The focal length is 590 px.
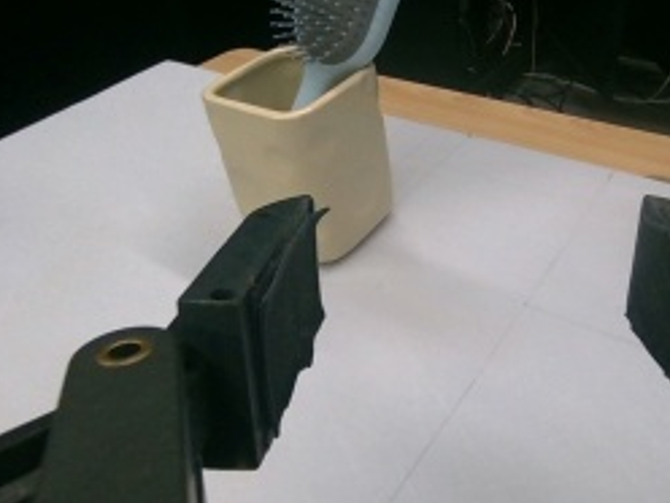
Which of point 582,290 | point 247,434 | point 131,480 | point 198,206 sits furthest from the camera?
point 198,206

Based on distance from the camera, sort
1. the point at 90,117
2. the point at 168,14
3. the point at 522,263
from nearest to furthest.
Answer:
the point at 522,263 → the point at 90,117 → the point at 168,14

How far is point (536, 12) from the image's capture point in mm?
1862

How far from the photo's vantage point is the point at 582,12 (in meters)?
1.595

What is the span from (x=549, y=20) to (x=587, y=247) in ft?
5.698

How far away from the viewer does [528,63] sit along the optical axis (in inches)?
76.23

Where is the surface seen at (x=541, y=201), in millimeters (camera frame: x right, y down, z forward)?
(142, -34, 386)

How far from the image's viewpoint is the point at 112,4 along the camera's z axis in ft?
4.238

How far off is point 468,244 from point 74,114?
44.1cm

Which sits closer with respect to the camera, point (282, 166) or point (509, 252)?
point (282, 166)

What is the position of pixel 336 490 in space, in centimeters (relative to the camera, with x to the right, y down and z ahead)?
(0.2, 10.3, 26.0)

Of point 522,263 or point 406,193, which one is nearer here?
point 522,263

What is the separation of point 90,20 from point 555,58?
140.0 centimetres

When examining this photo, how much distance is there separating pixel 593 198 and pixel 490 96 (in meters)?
1.591

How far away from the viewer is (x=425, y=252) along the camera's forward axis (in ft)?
1.206

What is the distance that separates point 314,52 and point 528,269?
178 millimetres

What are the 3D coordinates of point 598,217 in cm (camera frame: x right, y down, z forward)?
(17.2, -2.2, 36.2)

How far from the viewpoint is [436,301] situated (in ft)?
1.095

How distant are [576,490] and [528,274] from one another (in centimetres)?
13.2

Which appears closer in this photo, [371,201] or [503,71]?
[371,201]

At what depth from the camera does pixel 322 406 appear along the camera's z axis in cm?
29.6

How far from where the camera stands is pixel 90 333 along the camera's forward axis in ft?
1.206

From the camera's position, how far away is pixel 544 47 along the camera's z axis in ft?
6.208
